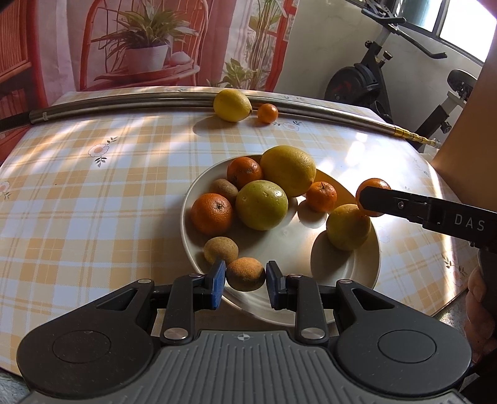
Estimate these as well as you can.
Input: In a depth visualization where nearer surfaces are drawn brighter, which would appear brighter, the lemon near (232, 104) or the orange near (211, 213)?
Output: the orange
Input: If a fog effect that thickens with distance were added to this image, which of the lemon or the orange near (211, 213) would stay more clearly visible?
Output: the orange
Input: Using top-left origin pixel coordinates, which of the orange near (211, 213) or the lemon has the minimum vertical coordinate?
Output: the lemon
